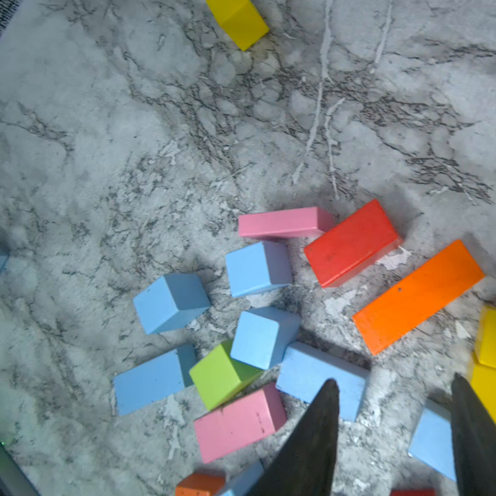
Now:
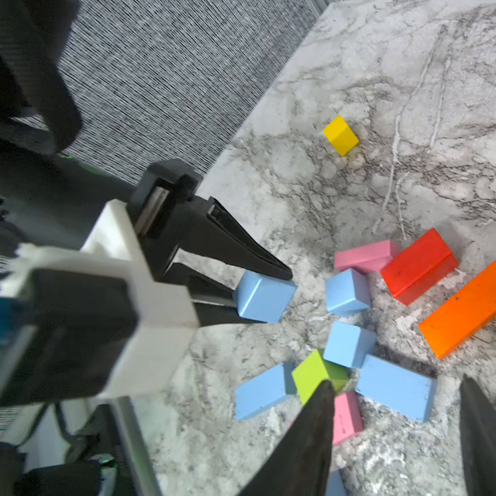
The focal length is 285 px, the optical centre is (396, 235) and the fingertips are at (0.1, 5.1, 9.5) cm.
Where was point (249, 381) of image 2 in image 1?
[135, 366]
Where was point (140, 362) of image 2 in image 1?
out of view
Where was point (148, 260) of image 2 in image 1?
out of view
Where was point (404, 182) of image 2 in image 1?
[337, 113]
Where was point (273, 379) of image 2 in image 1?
[168, 367]
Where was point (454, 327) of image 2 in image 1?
[394, 321]
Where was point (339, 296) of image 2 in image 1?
[247, 279]
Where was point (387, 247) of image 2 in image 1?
[313, 216]
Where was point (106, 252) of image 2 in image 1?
out of view
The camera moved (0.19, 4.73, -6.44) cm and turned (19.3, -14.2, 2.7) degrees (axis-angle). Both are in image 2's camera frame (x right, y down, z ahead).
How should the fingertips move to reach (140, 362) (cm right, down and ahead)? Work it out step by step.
In image 1: out of view, so can't triangulate
Estimated depth ≈ 9.9 cm
Right of the camera ≈ -8.9 cm
Down from the camera ≈ 4.1 cm
Offset = (right, down, depth) - fingertips = (-8.9, 4.1, 9.9) - (0.1, 5.1, 9.5) = (-9.0, -1.0, 0.4) cm
Between the fingers? no
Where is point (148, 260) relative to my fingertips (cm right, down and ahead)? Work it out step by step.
In image 1: out of view, so can't triangulate
Estimated depth ≈ 15.2 cm
Right of the camera = (x - centre x) × depth / focal length = (148 - 396) × 15.2 / 285 = -13.2 cm
Down from the camera = (y - centre y) × depth / focal length = (260 - 235) × 15.2 / 285 = 1.3 cm
Offset = (right, down, depth) - fingertips = (-13.2, 1.3, 15.2) - (0.1, 5.1, 9.5) = (-13.3, -3.8, 5.7) cm
Between the fingers? no
